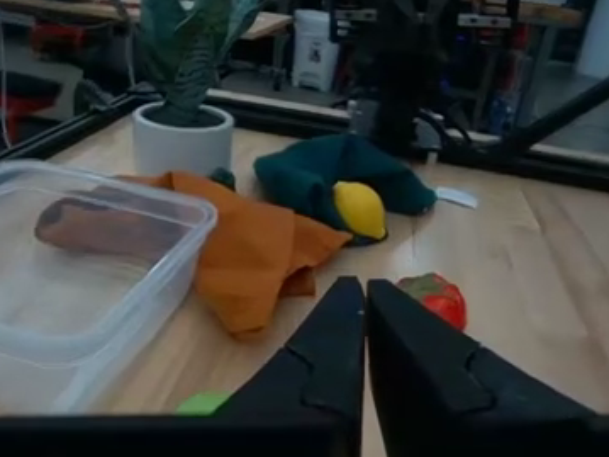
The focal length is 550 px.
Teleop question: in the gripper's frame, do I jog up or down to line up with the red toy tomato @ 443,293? down
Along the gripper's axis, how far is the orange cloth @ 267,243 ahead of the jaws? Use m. 0.247 meters
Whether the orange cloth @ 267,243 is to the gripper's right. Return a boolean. false
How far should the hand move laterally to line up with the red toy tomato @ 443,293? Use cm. 7.2 centimeters right
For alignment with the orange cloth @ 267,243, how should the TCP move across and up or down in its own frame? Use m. 0.043 meters left, then 0.091 meters down
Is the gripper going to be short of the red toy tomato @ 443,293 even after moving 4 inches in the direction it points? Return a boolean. true
